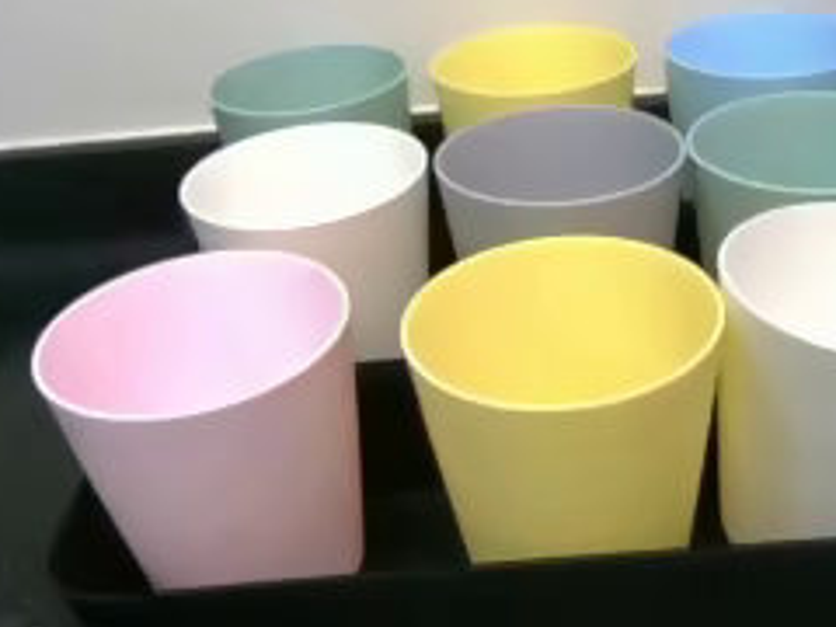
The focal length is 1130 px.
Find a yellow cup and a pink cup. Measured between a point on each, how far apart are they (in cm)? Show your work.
Yellow cup: pixel (566, 329), depth ≈ 28.6 cm
Pink cup: pixel (193, 360), depth ≈ 28.1 cm
Gap in the image plane ≈ 9.3 cm
Depth gap = 28.6 - 28.1 = 0.5 cm
Total distance = √(gap in the image plane² + depth gap²) = √(9.3² + 0.5²) = 9.3 cm
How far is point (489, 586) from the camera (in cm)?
25.6
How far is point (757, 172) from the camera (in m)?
0.36
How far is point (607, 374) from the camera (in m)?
0.29
